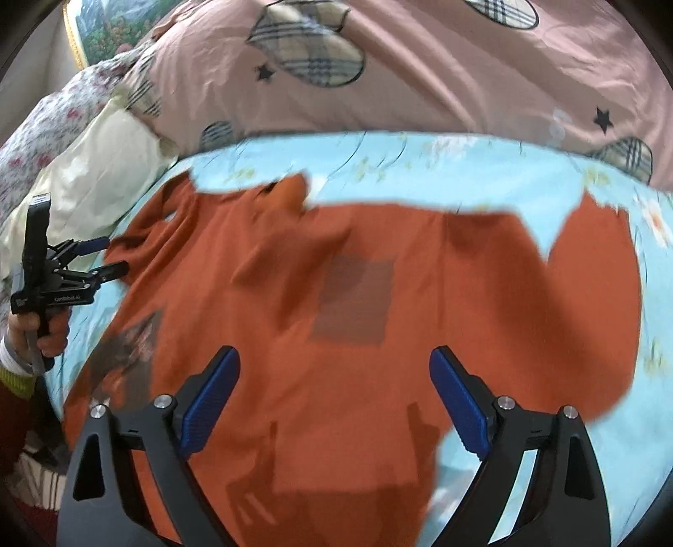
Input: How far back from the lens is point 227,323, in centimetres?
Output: 24
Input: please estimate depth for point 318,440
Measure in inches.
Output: 7
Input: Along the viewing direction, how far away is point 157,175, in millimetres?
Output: 441
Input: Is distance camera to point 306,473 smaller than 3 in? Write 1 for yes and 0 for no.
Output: 0
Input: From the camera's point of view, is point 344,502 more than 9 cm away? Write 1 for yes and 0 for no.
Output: 1
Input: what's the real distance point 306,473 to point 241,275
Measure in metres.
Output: 0.19
